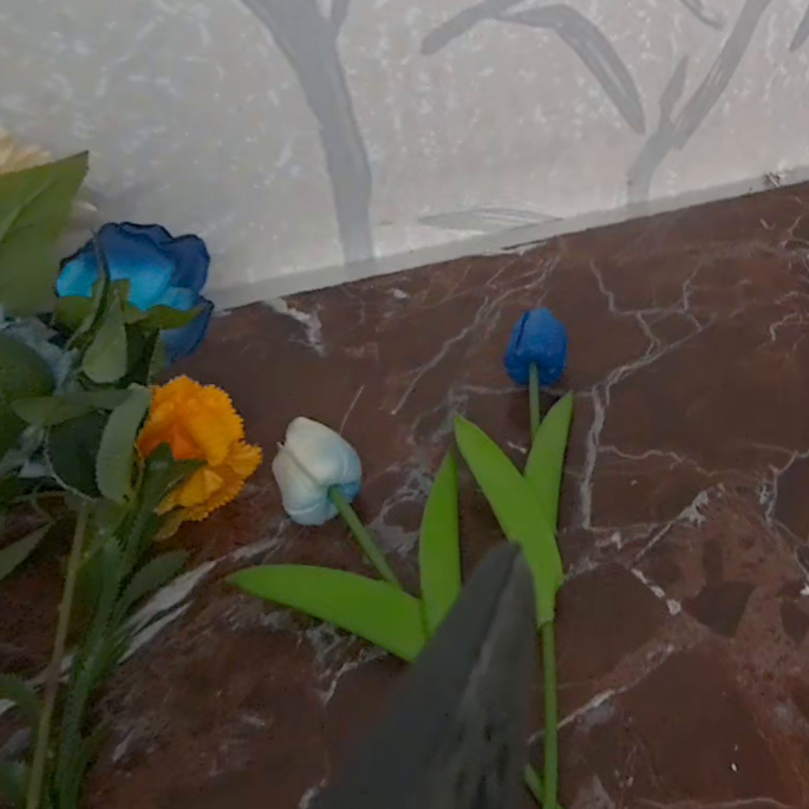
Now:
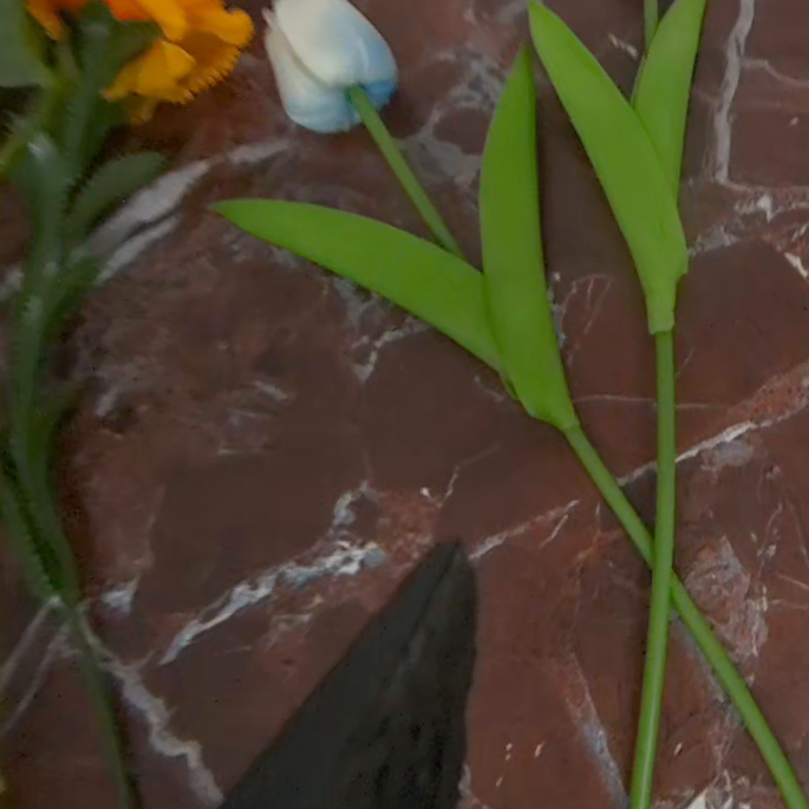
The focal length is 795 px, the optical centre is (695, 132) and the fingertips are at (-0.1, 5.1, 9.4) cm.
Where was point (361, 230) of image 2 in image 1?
[335, 580]
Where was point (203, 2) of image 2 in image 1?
[237, 441]
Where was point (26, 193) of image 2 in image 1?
[93, 582]
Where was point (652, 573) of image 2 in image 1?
out of view
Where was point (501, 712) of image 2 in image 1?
out of view
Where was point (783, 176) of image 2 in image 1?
[627, 518]
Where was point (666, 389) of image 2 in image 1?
[550, 667]
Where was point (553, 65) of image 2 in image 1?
[471, 457]
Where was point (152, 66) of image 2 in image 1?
[193, 488]
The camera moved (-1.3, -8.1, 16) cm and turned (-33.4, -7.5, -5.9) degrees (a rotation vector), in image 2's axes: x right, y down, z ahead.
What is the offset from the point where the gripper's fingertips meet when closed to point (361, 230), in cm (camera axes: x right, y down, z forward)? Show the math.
Match in image 1: (335, 580)
Lens distortion: small, but non-square pixels can throw off triangulation
Depth by eye ≈ 22.9 cm
Right of the camera ≈ -9.6 cm
Down from the camera ≈ 2.6 cm
From the fingertips = (right, down, depth) - fingertips = (-9.6, 2.6, 22.9) - (-0.1, 5.1, 9.4) = (-9.5, -2.5, 13.5) cm
Between the fingers? no
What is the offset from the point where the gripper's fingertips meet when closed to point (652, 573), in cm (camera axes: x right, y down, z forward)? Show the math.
Match in image 1: out of view, so can't triangulate
Depth by eye ≈ 20.5 cm
Right of the camera ≈ -1.1 cm
Down from the camera ≈ 10.6 cm
From the fingertips = (right, down, depth) - fingertips = (-1.1, 10.6, 20.5) - (-0.1, 5.1, 9.4) = (-1.0, 5.5, 11.1) cm
Between the fingers? no
